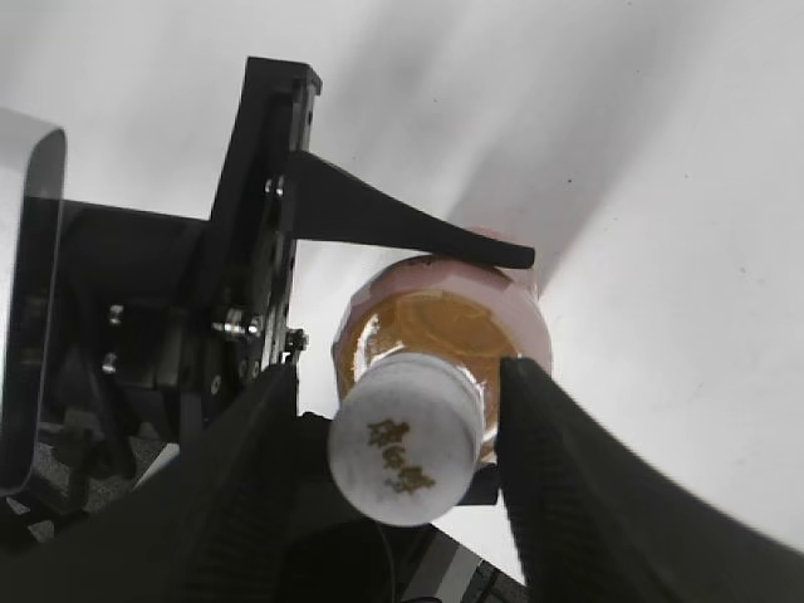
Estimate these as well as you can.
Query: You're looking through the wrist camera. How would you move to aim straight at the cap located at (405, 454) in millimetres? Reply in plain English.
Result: Approximately 1 mm right and 6 mm down.
